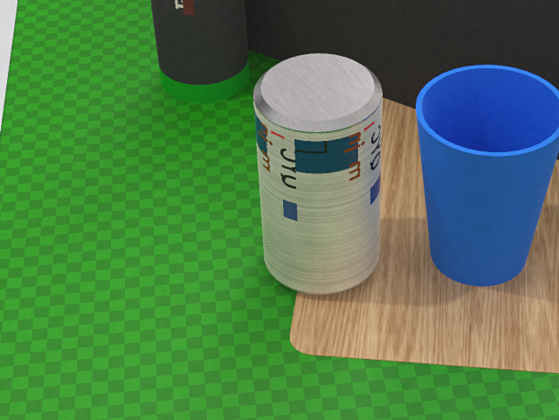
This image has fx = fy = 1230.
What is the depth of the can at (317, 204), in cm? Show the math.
Physical span ~ 13.2 cm
Edge pixels: (317, 53), (317, 294)
Span in pixels = 294 - 53 = 241 px
Distance from the camera = focal length * physical span / span in pixels = 1230 * 13.2 / 241 = 67.4 cm
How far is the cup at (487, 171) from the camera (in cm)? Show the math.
Physical span ~ 12.2 cm
Edge pixels: (487, 65), (487, 285)
Span in pixels = 285 - 65 = 220 px
Distance from the camera = focal length * physical span / span in pixels = 1230 * 12.2 / 220 = 68.2 cm
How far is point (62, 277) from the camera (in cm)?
70.5
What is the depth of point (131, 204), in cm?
75.1
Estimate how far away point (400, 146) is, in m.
0.781
